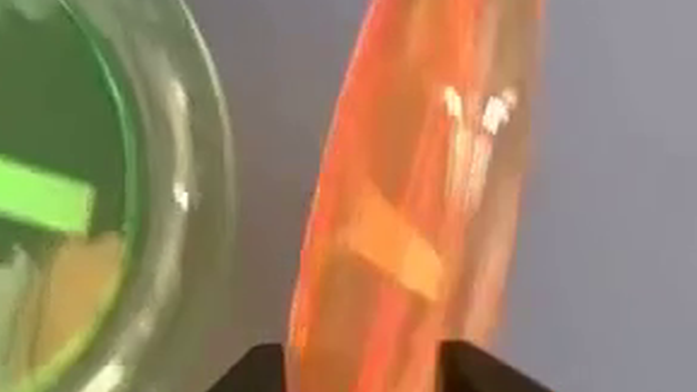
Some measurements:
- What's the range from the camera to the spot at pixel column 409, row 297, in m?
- 0.124 metres.
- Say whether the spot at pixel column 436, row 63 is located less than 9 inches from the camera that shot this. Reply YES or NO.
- YES.
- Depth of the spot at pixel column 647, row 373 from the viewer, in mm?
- 292 millimetres.
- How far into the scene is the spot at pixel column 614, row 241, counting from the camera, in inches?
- 12.0 inches.
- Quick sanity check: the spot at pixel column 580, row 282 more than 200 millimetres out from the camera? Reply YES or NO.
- YES.
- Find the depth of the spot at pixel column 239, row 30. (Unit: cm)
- 22.0 centimetres.
